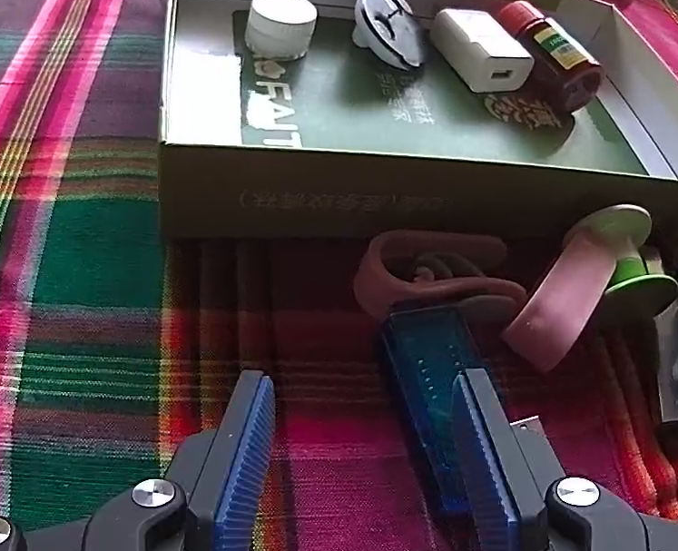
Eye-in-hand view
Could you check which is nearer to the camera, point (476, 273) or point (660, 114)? point (476, 273)
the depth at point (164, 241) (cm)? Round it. approximately 15 cm
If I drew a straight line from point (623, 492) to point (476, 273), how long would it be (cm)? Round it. approximately 8 cm
